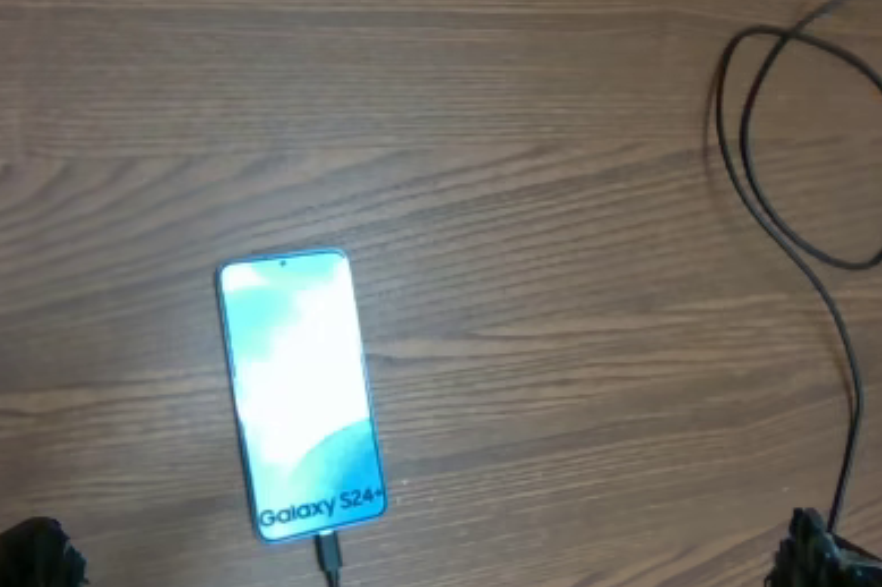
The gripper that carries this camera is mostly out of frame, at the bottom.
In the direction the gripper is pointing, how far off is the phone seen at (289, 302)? 0.309 metres
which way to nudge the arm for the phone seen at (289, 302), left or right left
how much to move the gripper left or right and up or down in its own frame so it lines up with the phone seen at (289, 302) left by 0.084 metres / down by 0.115 metres
